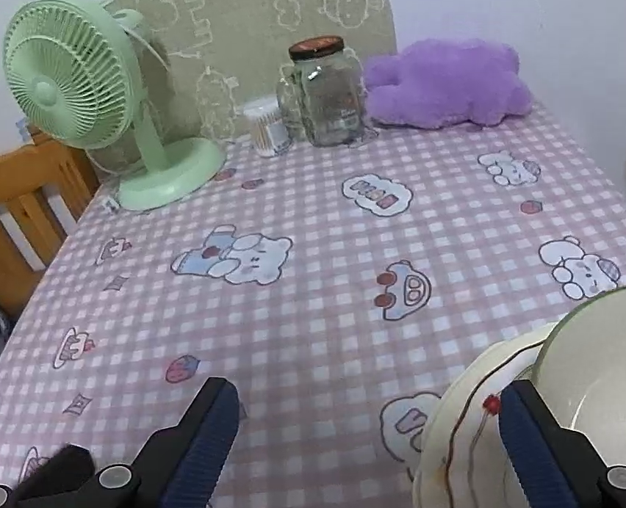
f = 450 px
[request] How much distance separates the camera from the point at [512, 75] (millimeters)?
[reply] approximately 539 millimeters
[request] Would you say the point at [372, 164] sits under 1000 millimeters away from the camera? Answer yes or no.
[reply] yes
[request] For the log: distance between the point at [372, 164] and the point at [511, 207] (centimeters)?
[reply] approximately 18.4 centimeters
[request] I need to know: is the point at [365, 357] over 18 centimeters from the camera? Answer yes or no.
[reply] yes
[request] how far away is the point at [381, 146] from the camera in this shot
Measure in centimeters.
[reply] approximately 57.2 centimeters
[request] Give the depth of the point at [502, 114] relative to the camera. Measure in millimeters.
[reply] approximately 550 millimeters
